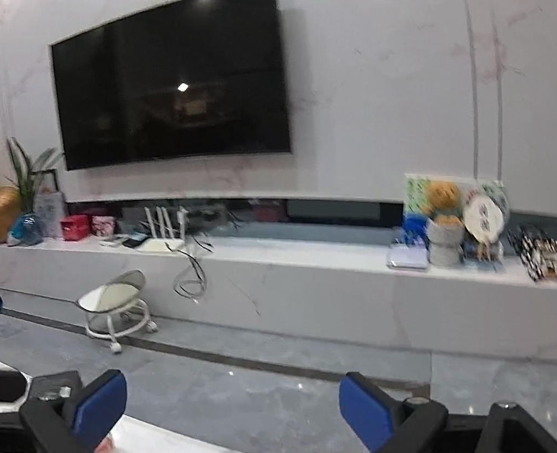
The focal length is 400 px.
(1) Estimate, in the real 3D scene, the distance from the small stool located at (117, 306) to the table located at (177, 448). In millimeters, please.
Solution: Around 1115 mm.
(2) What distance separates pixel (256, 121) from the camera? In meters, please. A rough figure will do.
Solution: I'd estimate 1.57 m.
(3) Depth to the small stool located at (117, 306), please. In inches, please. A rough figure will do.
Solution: 61 in from the camera.
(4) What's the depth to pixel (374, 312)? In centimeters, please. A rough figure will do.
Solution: I'd say 146 cm.
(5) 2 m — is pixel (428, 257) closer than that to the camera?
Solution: yep
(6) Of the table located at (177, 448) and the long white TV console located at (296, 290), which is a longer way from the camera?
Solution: The long white TV console, it's more distant.
